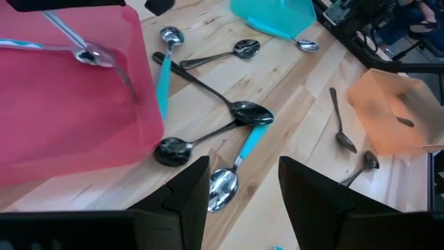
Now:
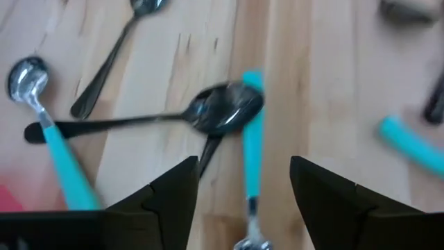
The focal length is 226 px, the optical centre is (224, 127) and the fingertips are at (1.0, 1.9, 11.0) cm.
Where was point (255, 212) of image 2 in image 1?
[237, 166]
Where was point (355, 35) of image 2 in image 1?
[321, 135]
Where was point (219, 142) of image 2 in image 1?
[237, 127]
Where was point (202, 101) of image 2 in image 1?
[246, 104]
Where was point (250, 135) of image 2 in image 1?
[256, 132]
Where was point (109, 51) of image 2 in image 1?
[213, 55]
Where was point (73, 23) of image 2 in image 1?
[204, 33]
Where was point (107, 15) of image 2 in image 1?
[221, 42]
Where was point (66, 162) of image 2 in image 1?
[165, 80]
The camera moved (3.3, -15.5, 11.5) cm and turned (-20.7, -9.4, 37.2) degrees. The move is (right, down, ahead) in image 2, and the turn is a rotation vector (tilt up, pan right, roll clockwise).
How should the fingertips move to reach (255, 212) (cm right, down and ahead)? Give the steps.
Same point in image 1: (237, 166)
Lens distortion: small
Without the rotation = (237, 166) rotated by (20.7, 9.4, -37.2) degrees = (269, 60)
Parallax in y = 60 - 212 = -152 px
Pixels from centre = 60 - 127 = -67 px
Depth = (focal length * move down - pixels from centre * move ahead) / parallax = (226 * (-15.5) - (-67) * 11.5) / (-152) = (-3503 - (-770.5)) / (-152) = -2732.5 / (-152) = 18.0 cm
Right of the camera = (x - centre x) * depth / focal length = (255 - 224) * 18.0 / 226 = 2.5 cm
Down from the camera = (y - centre y) * depth / focal length = (212 - 127) * 18.0 / 226 = 6.8 cm
From the fingertips = (right, down, depth) - fingertips = (2.5, 6.8, 18.0) - (1.0, 1.9, 11.0) = (1.5, 4.9, 7.0) cm
Between the fingers? no
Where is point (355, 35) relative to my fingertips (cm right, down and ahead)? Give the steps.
Same point in image 1: (321, 135)
Lens distortion: small
Without the rotation = (321, 135) rotated by (20.7, 9.4, -37.2) degrees = (333, -36)
Parallax in y = -36 - 35 = -71 px
Pixels from centre = -36 - 127 = -163 px
Depth = (focal length * move down - pixels from centre * move ahead) / parallax = (226 * (-15.5) - (-163) * 11.5) / (-71) = (-3503 - (-1874.5)) / (-71) = -1628.5 / (-71) = 22.9 cm
Right of the camera: about 13.5 cm
Down from the camera: about -9.4 cm
From the fingertips = (right, down, depth) - fingertips = (13.5, -9.4, 22.9) - (1.0, 1.9, 11.0) = (12.5, -11.3, 11.9) cm
Between the fingers? no
